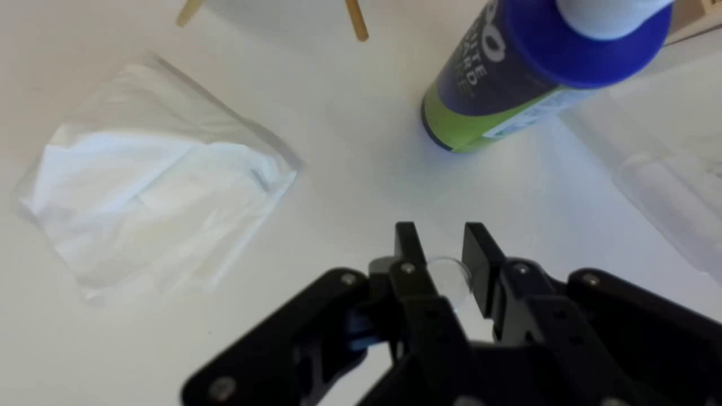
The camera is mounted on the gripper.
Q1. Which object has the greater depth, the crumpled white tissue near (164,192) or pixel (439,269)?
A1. the crumpled white tissue near (164,192)

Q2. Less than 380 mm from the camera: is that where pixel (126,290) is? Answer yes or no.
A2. yes

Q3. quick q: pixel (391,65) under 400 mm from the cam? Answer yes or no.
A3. yes

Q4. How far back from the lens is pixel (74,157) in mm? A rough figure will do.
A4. about 218 mm

